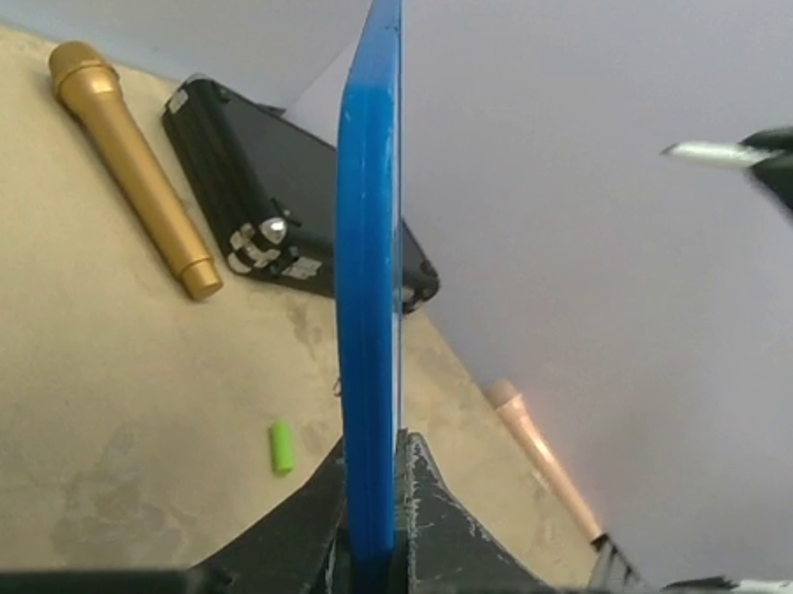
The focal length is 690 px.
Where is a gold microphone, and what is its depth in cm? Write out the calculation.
Pixel: (87, 85)
Edges: (60, 44), (219, 287)
Span in the image = √((219 - 60)² + (287 - 44)²) = 290 px
Physical span ≈ 23.3 cm
Distance = focal length × physical span / span in the image = 690 × 23.3 / 290 = 55.4 cm
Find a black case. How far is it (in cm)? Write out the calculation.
Pixel: (259, 173)
Edges: (226, 89), (319, 292)
Span in the image = √((319 - 226)² + (292 - 89)²) = 223 px
Physical span ≈ 21.2 cm
Distance = focal length × physical span / span in the image = 690 × 21.2 / 223 = 65.6 cm
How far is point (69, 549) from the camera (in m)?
0.33
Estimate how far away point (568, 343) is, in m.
0.87
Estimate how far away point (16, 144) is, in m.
0.47
